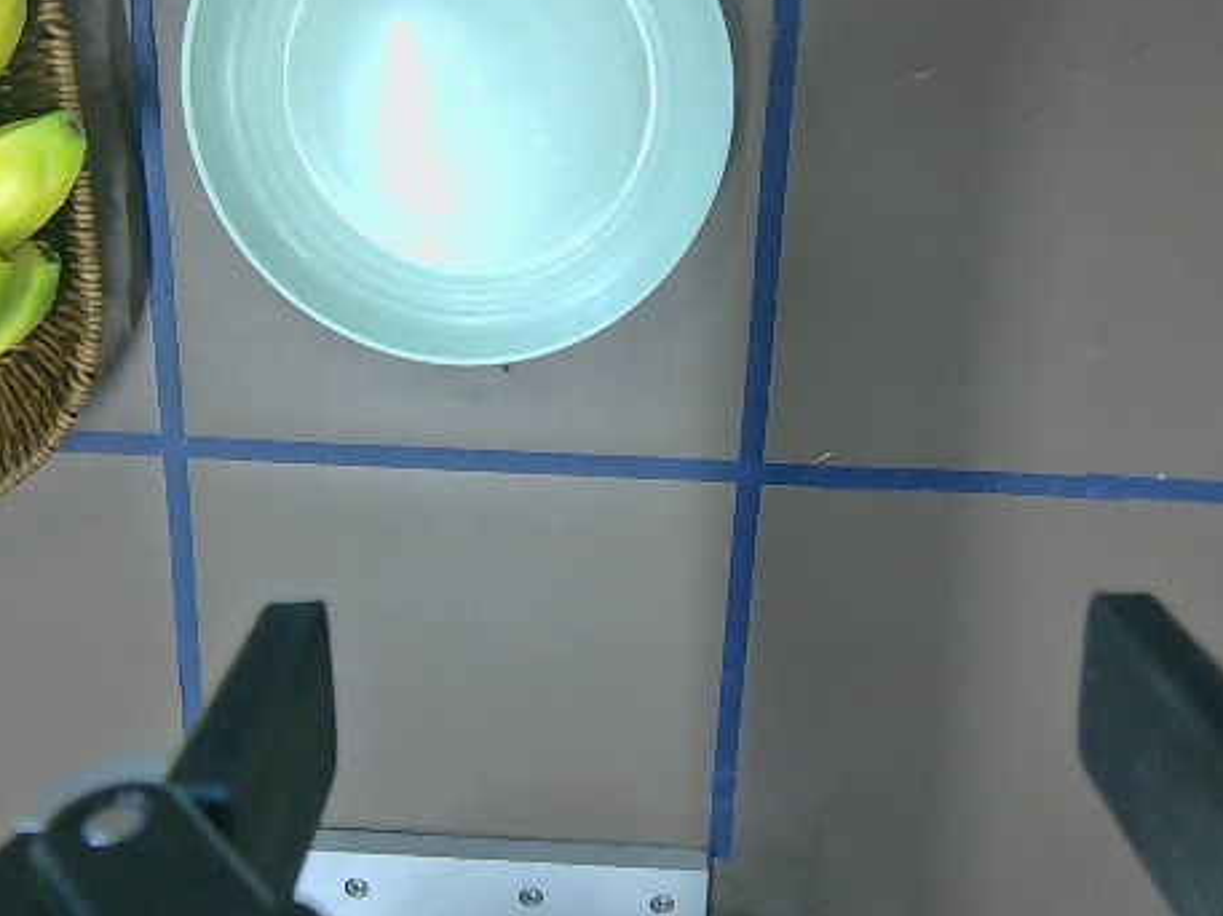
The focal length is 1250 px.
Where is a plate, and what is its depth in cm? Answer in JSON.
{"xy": [461, 41], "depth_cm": 45.6}
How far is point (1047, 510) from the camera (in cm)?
51.4
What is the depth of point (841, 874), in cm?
57.3
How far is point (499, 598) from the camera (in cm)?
53.4
